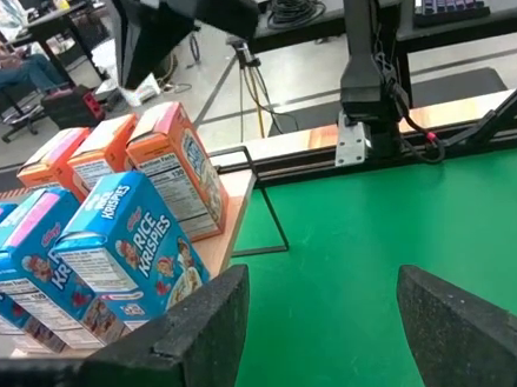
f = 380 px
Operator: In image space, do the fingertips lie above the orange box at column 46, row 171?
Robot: nope
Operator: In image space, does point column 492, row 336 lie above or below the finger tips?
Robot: below
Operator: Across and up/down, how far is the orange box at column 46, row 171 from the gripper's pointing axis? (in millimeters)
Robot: left 238 millimeters and down 27 millimeters
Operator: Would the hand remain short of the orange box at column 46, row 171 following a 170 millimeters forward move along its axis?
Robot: yep
